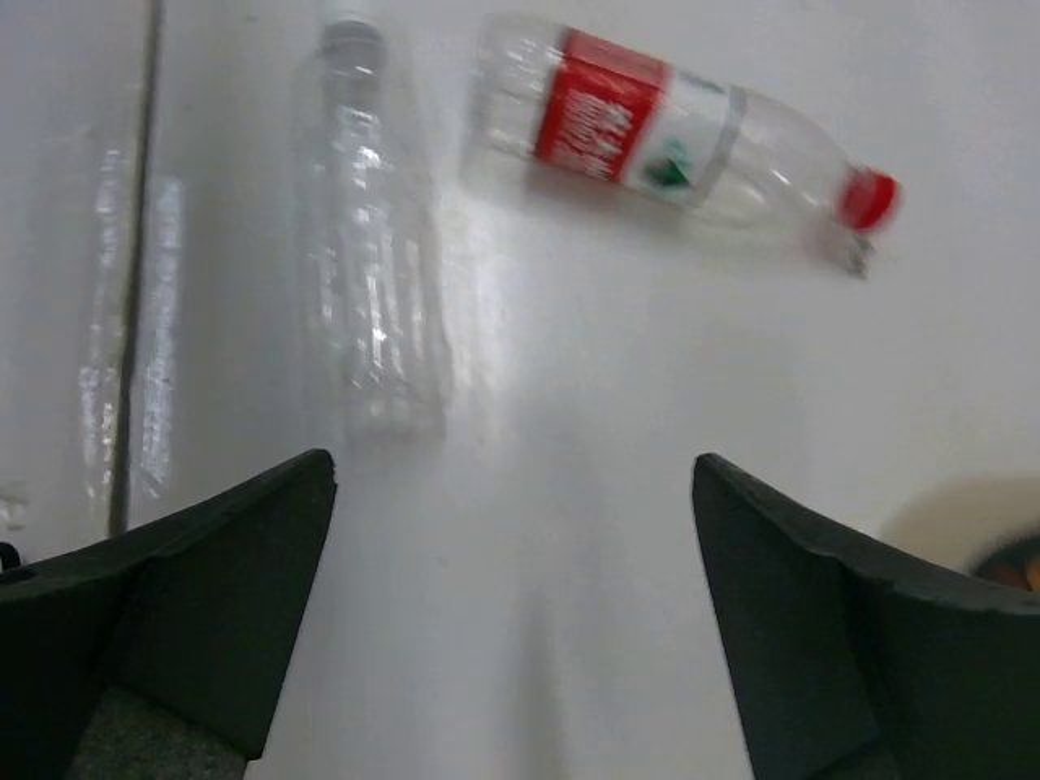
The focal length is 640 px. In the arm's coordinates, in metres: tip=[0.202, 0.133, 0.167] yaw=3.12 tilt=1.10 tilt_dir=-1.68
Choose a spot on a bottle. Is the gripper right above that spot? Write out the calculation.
Bottle: at (564, 98)
Going straight down, the gripper lands at: (463, 499)
Gap right in the picture ≈ 0.037 m
Gap up in the picture ≈ 0.182 m
Picture right, in the arm's axes = (cos(yaw), sin(yaw)) = (cos(3.12), sin(3.12)) = (-1.000, 0.022)
Picture up, in the arm's axes = (-sin(yaw), cos(yaw)) = (-0.022, -1.000)
Move = gap right × picture right + gap up × picture up = 0.037 × (-1.000, 0.022) + 0.182 × (-0.022, -1.000) = (-0.041, -0.181) m
Target = tip + move = (0.202, 0.133) + (-0.041, -0.181) = (0.161, -0.048) m
Distance to move = √((-0.041)² + (-0.181)²) = 0.186 m
Lined up (within 0.02 m)? 0.186 ≥ 0.02, so no
